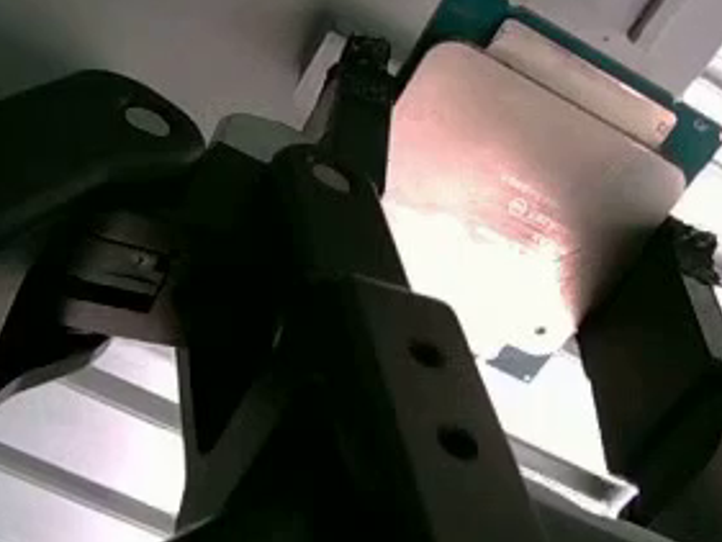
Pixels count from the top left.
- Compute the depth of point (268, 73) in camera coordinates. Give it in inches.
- Approximately 8.9 in.
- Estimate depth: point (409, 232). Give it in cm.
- About 14.6 cm from the camera.
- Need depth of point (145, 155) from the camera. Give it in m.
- I'd estimate 0.103 m.
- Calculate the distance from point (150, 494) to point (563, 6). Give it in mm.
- Somewhere around 188 mm.
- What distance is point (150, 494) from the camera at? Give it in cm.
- Maybe 30.8 cm.
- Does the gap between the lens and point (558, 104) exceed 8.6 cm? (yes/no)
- yes
